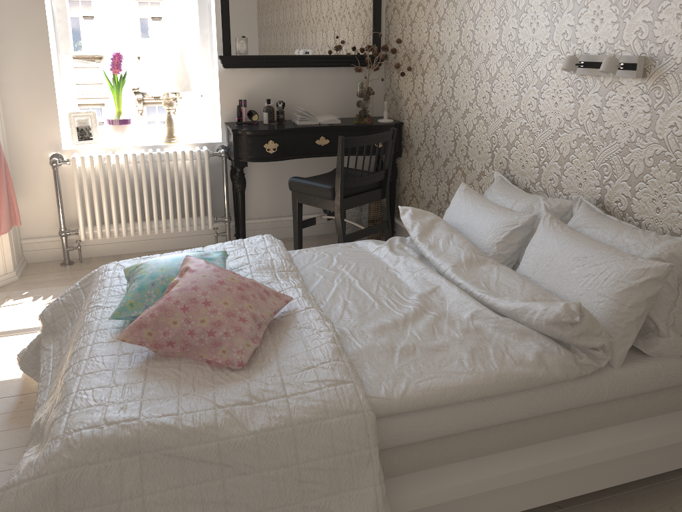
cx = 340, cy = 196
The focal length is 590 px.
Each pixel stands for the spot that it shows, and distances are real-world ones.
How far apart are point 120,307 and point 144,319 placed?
19 centimetres

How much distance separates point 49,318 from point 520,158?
2.01m

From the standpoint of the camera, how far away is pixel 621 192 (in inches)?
80.6

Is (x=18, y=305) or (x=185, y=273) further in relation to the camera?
(x=18, y=305)

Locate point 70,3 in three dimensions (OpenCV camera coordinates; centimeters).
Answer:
(-165, -118, 360)

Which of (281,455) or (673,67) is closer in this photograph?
(281,455)

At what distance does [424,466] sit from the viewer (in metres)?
1.46

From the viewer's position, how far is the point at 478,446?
1.50 m

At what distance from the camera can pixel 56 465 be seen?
3.92 ft

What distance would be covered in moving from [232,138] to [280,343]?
2.13 m

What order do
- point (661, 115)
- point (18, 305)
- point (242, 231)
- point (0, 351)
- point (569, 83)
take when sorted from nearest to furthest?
point (661, 115)
point (569, 83)
point (0, 351)
point (18, 305)
point (242, 231)

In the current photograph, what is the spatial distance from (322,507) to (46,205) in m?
2.98

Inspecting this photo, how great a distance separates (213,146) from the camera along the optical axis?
12.5ft

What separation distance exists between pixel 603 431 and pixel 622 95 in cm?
110

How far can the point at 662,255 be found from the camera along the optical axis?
5.67 ft

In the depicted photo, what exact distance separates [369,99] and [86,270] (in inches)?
79.9

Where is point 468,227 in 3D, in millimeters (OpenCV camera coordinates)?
(517, 125, 2384)

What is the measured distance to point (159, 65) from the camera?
3544 mm

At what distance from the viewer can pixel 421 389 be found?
57.2 inches

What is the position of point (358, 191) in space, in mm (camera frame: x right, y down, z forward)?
(97, -28, 3223)

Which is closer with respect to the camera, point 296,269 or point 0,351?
point 296,269

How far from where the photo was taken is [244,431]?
1.28 m

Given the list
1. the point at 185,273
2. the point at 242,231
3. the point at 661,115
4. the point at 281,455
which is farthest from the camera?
the point at 242,231
